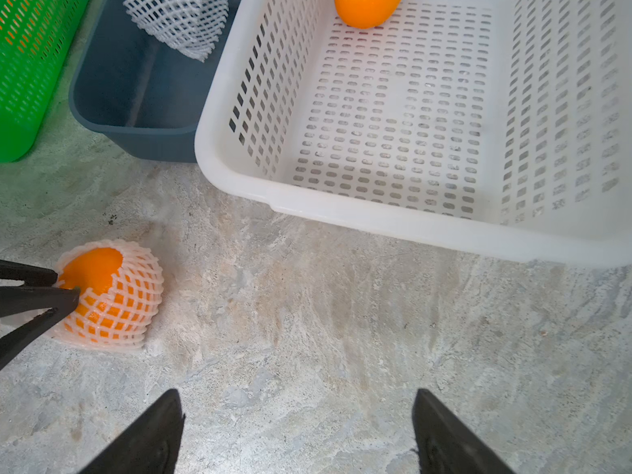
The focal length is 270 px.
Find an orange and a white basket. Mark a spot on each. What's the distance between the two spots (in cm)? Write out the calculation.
Orange: pixel (366, 7), depth: about 28.4 cm
White basket: pixel (489, 112), depth: about 26.9 cm
Difference across the image: about 16.0 cm
Depth difference = 28.4 - 26.9 = 1.5 cm
Distance = sqrt(difference across the image^2 + depth difference^2) = sqrt(16.0^2 + 1.5^2) = 16.1 cm
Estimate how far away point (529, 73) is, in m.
0.240
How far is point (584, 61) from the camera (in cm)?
19.3
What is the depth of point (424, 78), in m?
0.289
